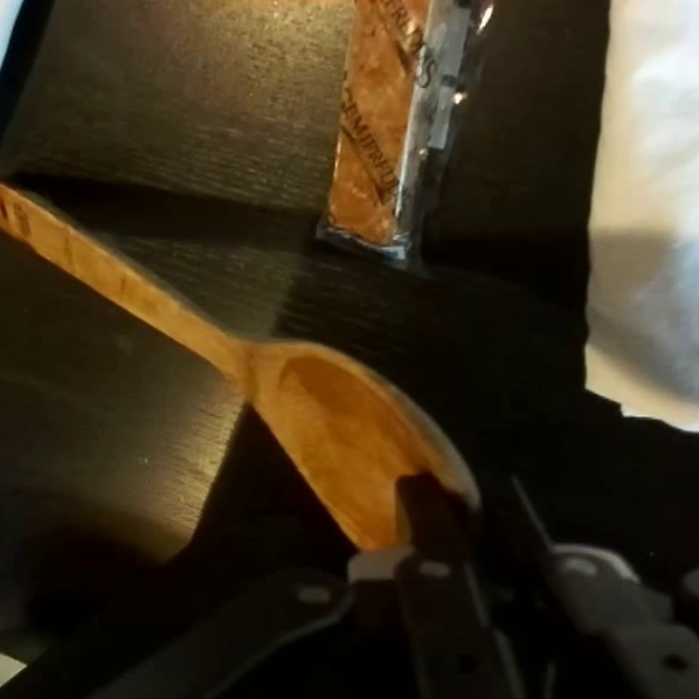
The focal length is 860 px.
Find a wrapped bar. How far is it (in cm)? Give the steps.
Pixel: (379, 130)
Edges: (341, 101), (453, 133)
Apparent size = √((453 − 341)² + (133 − 101)²) = 116 px
Actual size ≈ 4.0 cm
Depth = focal length × actual size ÷ apparent size = 860 × 4.0 ÷ 116 = 29.7 cm
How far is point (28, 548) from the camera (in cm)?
50.8
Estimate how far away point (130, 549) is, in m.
0.47
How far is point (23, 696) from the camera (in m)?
0.32
